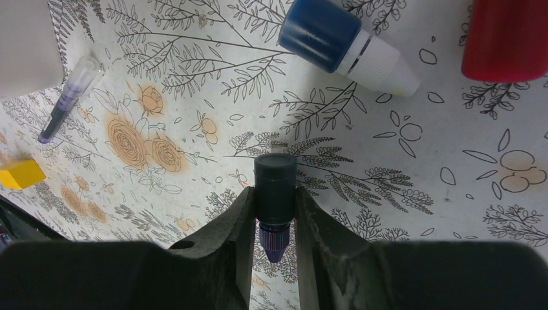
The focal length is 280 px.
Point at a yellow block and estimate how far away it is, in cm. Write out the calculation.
Location: (21, 174)
Endpoints: (22, 160), (22, 188)
Span in the image = 188 − 160 = 28 px
Actual span ≈ 3.1 cm
Depth = focal length × actual span / span in the image = 280 × 3.1 / 28 = 31.0 cm
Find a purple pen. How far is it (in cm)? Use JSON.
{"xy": [84, 73], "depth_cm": 17.8}
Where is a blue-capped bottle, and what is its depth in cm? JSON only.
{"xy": [322, 33], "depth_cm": 9.2}
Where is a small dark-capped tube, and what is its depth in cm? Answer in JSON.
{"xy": [274, 165], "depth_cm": 12.7}
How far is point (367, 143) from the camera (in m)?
0.123
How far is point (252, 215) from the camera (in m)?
0.121
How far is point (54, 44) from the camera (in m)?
0.190
